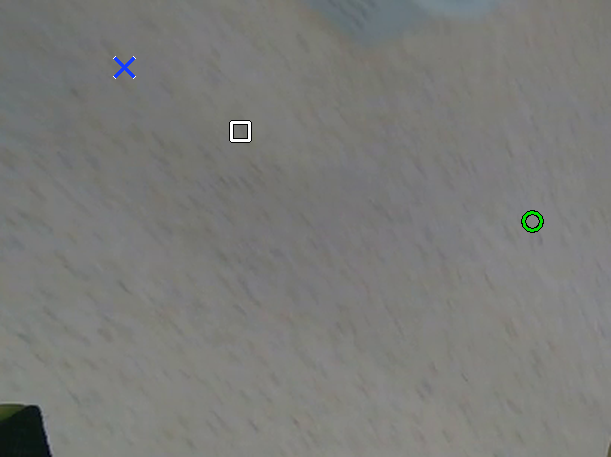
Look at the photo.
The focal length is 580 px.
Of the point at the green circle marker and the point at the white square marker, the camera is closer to the point at the white square marker.
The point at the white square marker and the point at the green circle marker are 0.214 meters apart.
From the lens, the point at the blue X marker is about 0.338 meters away.
